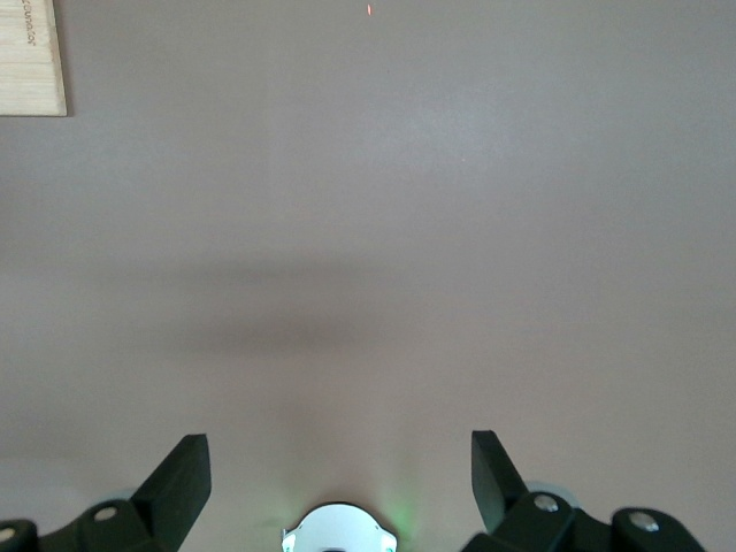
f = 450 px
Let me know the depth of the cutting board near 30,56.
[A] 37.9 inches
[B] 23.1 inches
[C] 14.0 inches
B
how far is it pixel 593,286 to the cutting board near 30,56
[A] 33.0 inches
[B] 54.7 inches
A
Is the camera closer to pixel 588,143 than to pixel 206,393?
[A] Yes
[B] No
A
